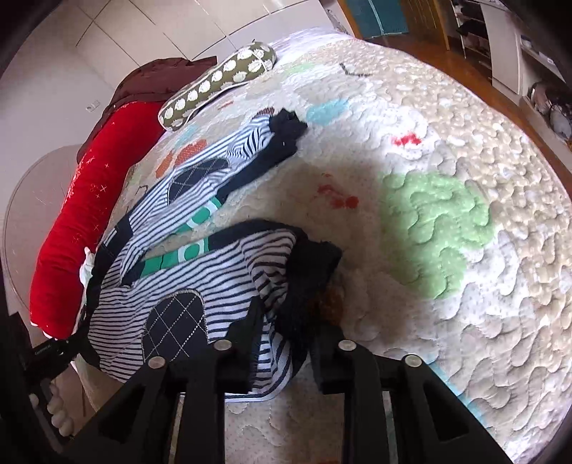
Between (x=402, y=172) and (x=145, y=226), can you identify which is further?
(x=145, y=226)

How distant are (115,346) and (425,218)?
1.094ft

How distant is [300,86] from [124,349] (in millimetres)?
434

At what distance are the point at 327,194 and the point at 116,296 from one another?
29.3cm

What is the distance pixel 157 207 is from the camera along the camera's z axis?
268 millimetres

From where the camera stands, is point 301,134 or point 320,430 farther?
point 301,134

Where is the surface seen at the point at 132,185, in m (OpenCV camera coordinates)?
(-0.456, -0.184, 0.538)

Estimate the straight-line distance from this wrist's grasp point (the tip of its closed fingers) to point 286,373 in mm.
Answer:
41

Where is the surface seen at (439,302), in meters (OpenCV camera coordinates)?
(0.081, 0.029, 0.089)

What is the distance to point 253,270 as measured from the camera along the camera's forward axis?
0.13 m

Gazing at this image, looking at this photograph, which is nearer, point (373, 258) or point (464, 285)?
point (464, 285)

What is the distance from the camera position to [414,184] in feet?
0.41

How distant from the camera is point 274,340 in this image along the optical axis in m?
0.11

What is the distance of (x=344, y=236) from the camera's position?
13.7 cm

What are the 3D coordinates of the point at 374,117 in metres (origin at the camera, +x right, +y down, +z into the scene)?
(0.086, -0.118, 0.165)

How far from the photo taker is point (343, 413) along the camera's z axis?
0.290 feet

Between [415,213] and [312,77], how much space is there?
303mm

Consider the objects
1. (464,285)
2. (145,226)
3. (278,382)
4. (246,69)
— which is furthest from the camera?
(246,69)

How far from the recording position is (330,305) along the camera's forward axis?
0.12 meters

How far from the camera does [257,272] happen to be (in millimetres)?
127

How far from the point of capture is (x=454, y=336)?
0.257 ft

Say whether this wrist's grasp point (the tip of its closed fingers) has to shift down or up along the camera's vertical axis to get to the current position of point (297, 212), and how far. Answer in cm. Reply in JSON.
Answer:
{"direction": "up", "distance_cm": 6.1}

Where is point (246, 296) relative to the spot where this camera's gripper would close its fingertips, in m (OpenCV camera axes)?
(-0.024, -0.004, 0.011)

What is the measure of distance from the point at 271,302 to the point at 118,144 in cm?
80.3

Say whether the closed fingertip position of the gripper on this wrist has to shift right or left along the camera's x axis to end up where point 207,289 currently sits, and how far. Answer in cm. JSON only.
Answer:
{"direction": "left", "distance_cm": 6.0}

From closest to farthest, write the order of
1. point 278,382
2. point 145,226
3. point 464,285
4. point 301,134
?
point 464,285
point 278,382
point 301,134
point 145,226

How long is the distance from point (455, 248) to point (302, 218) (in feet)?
0.35
